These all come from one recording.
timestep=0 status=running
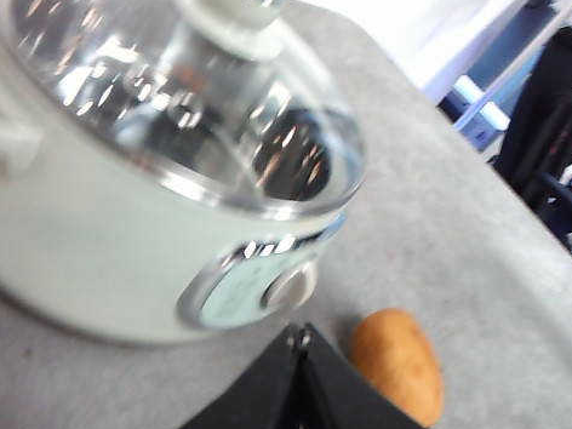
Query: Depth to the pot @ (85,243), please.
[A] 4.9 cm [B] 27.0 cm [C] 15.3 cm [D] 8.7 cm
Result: B
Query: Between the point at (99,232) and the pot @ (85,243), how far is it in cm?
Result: 1.2 cm
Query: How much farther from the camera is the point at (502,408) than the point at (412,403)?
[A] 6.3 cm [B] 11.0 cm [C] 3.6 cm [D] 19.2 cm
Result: B
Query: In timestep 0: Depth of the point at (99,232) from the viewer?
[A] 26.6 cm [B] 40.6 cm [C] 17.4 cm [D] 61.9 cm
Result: A
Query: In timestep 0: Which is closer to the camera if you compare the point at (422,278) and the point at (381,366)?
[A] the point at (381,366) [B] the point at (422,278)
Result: A
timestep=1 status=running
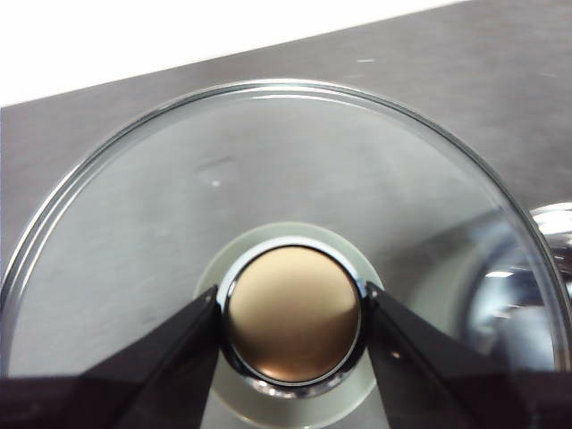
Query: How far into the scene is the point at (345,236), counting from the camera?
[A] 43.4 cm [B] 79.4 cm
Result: A
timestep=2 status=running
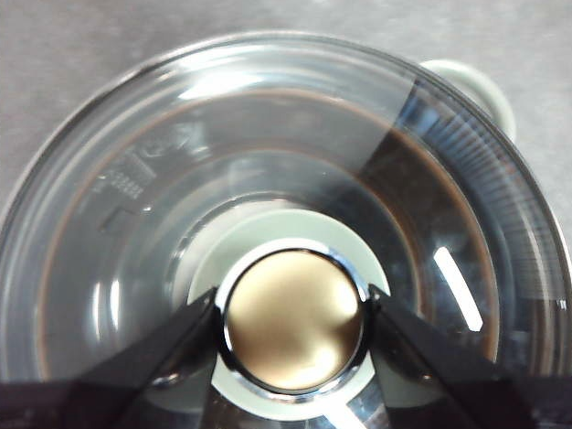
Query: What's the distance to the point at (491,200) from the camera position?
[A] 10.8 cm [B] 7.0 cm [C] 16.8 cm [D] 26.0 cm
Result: C
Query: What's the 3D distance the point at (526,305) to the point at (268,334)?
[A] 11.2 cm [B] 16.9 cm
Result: A
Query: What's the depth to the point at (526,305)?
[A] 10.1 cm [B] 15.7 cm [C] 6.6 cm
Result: B
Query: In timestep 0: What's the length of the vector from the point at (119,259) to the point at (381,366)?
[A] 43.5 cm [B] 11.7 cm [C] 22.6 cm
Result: C
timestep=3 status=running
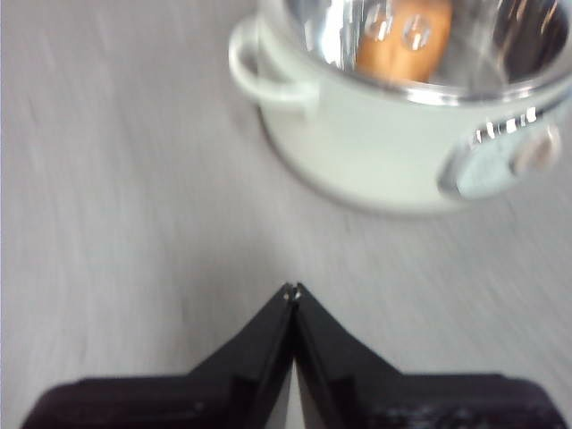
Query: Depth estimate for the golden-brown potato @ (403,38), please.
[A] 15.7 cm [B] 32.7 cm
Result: B
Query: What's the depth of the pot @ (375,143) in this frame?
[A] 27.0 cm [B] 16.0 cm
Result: A
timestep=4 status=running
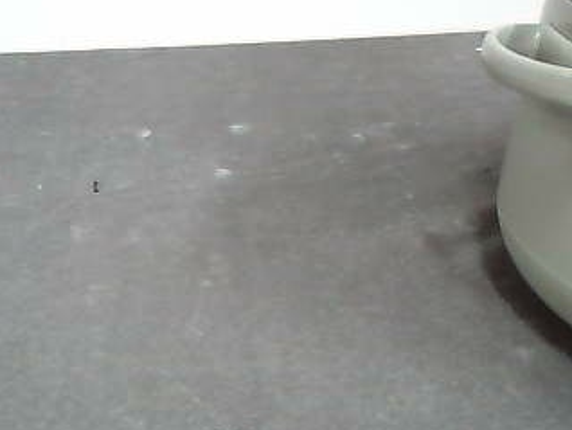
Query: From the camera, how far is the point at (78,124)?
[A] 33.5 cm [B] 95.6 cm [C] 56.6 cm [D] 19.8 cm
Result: C
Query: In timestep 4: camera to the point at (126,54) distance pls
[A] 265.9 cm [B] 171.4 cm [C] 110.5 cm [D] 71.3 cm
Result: D
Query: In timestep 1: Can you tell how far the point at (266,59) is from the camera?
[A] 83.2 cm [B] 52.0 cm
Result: B
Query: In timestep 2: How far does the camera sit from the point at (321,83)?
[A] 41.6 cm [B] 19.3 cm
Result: B
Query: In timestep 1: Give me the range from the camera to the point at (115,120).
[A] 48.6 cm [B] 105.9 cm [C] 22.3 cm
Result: A
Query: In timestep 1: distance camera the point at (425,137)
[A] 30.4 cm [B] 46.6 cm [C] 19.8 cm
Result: C
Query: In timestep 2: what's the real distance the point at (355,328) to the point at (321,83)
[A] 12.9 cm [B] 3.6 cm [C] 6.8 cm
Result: A
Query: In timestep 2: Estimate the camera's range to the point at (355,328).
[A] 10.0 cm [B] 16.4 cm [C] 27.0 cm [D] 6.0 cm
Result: A
